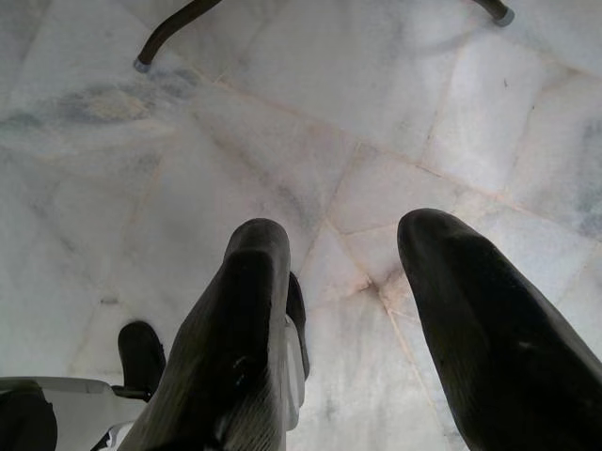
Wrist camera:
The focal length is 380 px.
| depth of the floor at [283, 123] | 666 mm. |
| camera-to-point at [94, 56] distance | 696 mm. |
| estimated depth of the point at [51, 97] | 700 mm. |
